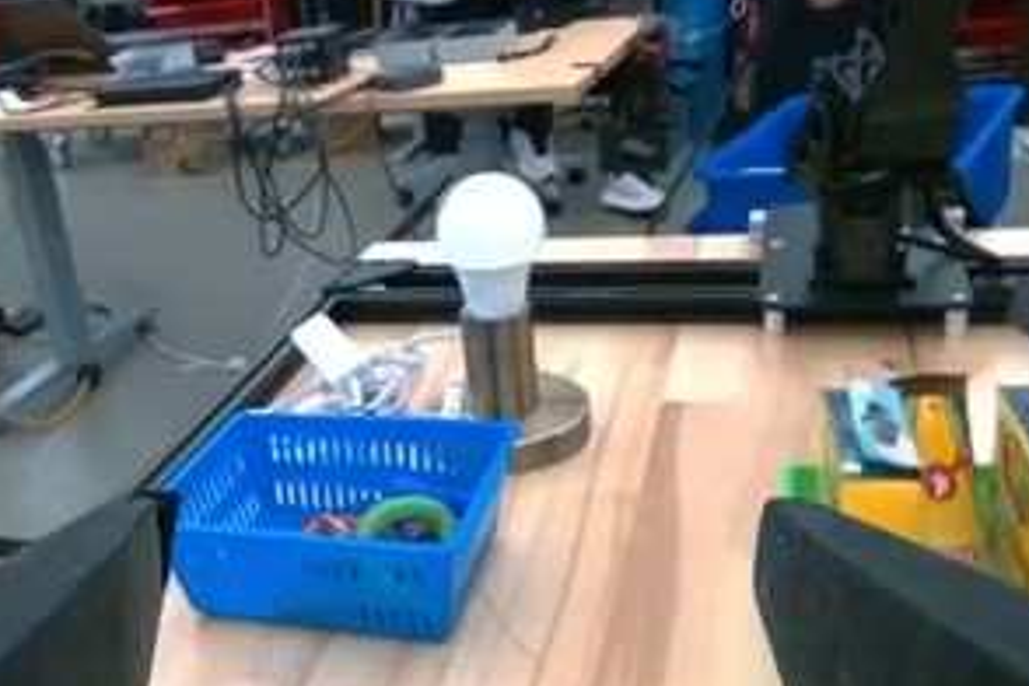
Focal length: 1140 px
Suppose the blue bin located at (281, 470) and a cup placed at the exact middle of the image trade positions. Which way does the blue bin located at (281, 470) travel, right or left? right
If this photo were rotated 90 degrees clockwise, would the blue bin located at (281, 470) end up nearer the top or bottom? top
